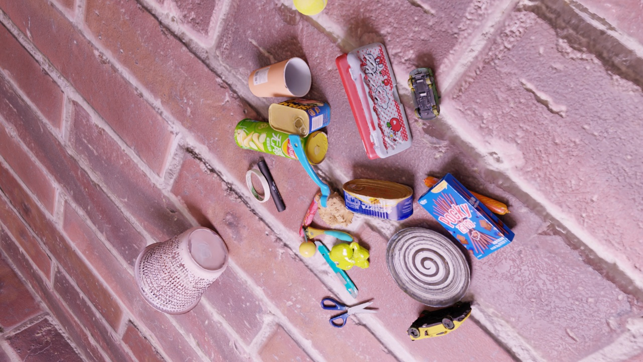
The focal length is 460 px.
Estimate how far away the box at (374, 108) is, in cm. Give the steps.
Opposite edges: (357, 47), (394, 154)
Physical size parallel to the image plane ≈ 20.7 cm
Size in the image = √((394 - 357)² + (154 - 47)²) = 113 px
Depth = focal length · physical size / size in the image = 460 · 20.7 / 113 = 84.3 cm
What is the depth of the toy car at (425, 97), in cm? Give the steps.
Opposite edges: (418, 67), (430, 119)
Physical size parallel to the image plane ≈ 9.2 cm
Size in the image = √((430 - 418)² + (119 - 67)²) = 53 px
Depth = focal length · physical size / size in the image = 460 · 9.2 / 53 = 79.8 cm
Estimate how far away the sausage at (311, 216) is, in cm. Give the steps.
Opposite edges: (320, 191), (300, 236)
Physical size parallel to the image plane ≈ 11.5 cm
Size in the image = √((320 - 300)² + (236 - 191)²) = 49 px
Depth = focal length · physical size / size in the image = 460 · 11.5 / 49 = 108.0 cm
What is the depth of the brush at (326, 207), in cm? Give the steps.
Opposite edges: (289, 136), (349, 224)
Physical size parallel to the image plane ≈ 22.0 cm
Size in the image = √((349 - 289)² + (224 - 136)²) = 107 px
Depth = focal length · physical size / size in the image = 460 · 22.0 / 107 = 94.6 cm
